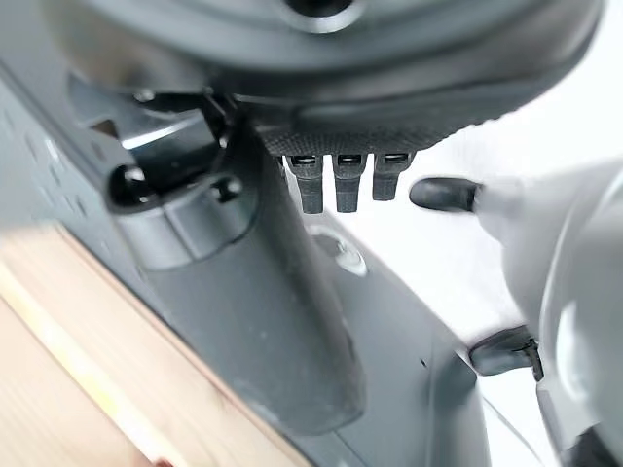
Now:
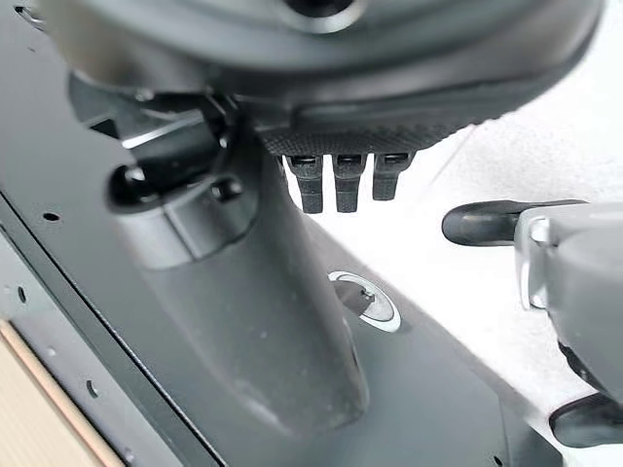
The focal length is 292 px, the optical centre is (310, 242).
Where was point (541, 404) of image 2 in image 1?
[466, 339]
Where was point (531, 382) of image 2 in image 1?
[461, 322]
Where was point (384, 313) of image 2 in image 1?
[353, 260]
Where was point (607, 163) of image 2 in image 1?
[540, 152]
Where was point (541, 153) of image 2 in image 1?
[492, 139]
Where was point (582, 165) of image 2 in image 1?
[521, 152]
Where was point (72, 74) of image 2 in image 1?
on the gripper
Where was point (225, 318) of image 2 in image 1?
on the gripper
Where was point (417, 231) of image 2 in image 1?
hidden
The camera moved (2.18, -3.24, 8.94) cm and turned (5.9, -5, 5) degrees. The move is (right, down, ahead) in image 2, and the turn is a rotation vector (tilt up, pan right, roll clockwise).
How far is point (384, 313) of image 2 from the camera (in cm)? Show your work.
Match in image 1: (353, 260)
Lens distortion: small
Without the rotation = (353, 260) rotated by (-5.9, 5, -5) degrees = (383, 286)
Parallax in y = 286 - 313 = -27 px
Pixels from centre = 286 - 242 = 44 px
Depth = (focal length · move down - pixels from centre · move ahead) / parallax = (292 · (-3.24) - 44 · 8.94) / (-27) = (-946.08 - 393.36) / (-27) = -1339.44 / (-27) = 49.6 cm
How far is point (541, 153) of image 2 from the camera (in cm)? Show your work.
Match in image 1: (492, 139)
Lens distortion: small
Without the rotation = (492, 139) rotated by (-5.9, 5, -5) degrees = (513, 150)
Parallax in x = 513 - 541 = -28 px
Pixels from centre = 513 - 310 = 203 px
Depth = (focal length · move right - pixels from centre · move ahead) / parallax = (292 · 2.18 - 203 · 8.94) / (-28) = (636.56 - 1814.82) / (-28) = -1178.26 / (-28) = 42.1 cm
